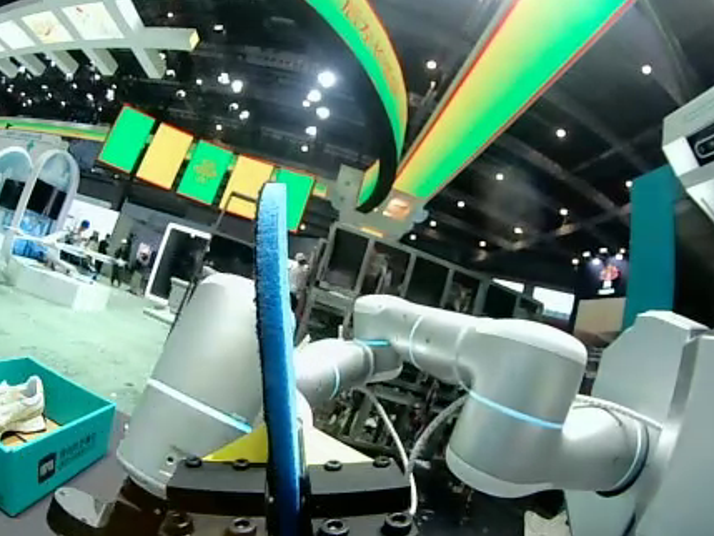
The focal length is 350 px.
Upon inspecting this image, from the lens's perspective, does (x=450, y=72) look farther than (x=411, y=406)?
Yes

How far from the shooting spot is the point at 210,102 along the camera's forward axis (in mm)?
6155

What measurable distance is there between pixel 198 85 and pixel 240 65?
1.164 m

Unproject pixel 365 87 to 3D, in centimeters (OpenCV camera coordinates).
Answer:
(19.4, -255.3, 453.6)

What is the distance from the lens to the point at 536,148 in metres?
5.386

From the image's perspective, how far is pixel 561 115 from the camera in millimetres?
4507

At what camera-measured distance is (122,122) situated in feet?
18.499

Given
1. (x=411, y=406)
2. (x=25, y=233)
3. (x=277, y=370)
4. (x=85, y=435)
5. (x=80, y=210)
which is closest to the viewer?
(x=277, y=370)

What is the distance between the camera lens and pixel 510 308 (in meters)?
2.452

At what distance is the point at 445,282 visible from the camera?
94.92 inches

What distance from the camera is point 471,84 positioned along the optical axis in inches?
170.26

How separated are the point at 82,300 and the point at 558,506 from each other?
6.092 m

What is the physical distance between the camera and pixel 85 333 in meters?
3.369

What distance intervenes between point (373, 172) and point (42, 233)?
617.3 centimetres

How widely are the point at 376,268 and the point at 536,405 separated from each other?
2.078 metres

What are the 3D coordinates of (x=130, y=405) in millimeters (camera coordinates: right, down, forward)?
(-1878, 1142, 2351)

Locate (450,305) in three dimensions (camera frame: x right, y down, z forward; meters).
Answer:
(0.655, 0.250, 2.398)

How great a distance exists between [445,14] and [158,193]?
6.190 metres

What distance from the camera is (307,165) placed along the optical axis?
7.307 m

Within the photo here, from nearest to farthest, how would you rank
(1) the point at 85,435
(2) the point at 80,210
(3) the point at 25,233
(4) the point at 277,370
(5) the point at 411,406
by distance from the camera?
(4) the point at 277,370, (1) the point at 85,435, (5) the point at 411,406, (3) the point at 25,233, (2) the point at 80,210

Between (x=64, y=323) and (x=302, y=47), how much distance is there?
5.230m
